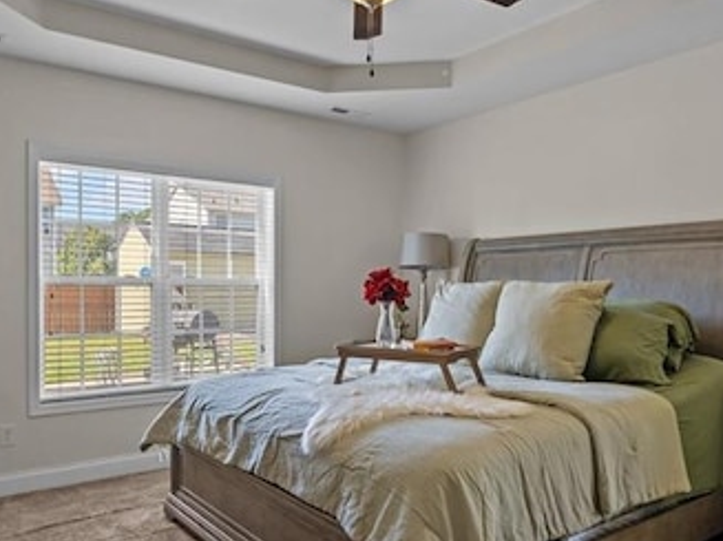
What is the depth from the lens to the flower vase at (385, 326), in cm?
320.7
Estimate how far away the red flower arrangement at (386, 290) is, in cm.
312.1
